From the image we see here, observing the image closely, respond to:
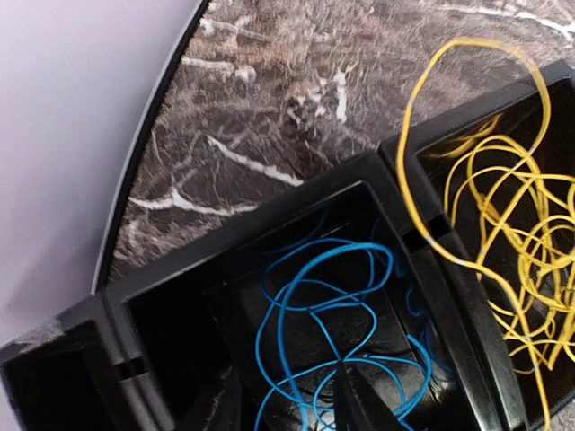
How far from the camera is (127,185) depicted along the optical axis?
10.34 inches

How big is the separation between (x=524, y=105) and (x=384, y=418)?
13.6cm

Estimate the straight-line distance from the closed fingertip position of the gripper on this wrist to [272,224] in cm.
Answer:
5.3

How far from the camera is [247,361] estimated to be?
0.557 feet

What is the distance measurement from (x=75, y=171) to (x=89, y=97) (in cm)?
6.0

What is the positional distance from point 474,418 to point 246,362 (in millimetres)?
129

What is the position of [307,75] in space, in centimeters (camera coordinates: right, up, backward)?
(1.9, 9.7, -19.7)

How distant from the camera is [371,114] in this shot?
0.18m

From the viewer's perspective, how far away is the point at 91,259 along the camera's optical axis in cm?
24.3

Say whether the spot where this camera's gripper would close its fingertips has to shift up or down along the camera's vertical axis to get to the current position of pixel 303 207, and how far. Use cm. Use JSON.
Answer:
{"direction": "up", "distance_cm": 5.7}

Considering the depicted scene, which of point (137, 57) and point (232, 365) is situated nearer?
point (232, 365)

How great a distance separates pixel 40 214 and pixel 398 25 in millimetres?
304

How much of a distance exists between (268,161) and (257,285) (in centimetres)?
7.7

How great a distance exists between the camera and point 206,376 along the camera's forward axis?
13.5 cm

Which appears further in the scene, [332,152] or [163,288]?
[332,152]

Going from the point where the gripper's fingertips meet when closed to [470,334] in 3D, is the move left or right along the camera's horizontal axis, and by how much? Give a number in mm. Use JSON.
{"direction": "right", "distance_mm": 62}

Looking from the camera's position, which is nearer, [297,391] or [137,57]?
[297,391]

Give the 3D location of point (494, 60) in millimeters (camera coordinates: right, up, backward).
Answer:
(164, 120, -175)

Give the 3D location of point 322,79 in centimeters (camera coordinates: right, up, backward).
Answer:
(2.9, 9.3, -19.5)

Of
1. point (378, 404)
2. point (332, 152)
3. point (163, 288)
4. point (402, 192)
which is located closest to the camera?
point (378, 404)

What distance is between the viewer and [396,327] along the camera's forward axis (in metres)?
0.16

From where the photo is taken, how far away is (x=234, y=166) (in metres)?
0.19

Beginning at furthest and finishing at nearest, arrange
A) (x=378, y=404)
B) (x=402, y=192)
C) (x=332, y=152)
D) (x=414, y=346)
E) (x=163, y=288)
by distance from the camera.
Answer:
(x=332, y=152), (x=414, y=346), (x=163, y=288), (x=402, y=192), (x=378, y=404)

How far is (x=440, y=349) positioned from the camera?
93 millimetres

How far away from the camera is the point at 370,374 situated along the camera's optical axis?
0.511ft

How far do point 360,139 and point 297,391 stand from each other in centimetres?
15.4

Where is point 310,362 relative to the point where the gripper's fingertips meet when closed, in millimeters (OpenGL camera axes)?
(15, -30, -72)
